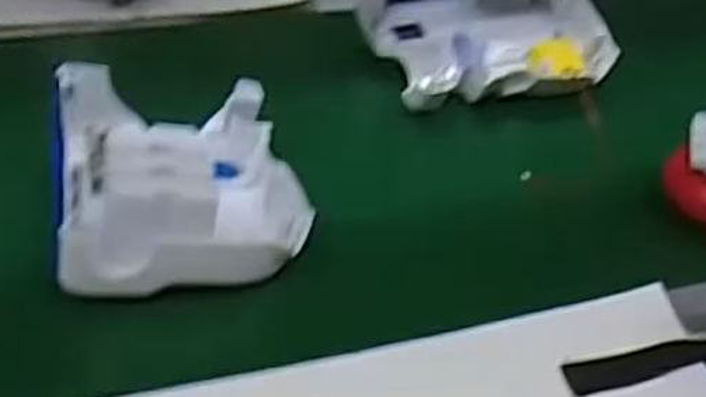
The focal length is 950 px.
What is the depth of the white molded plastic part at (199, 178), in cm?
62.3
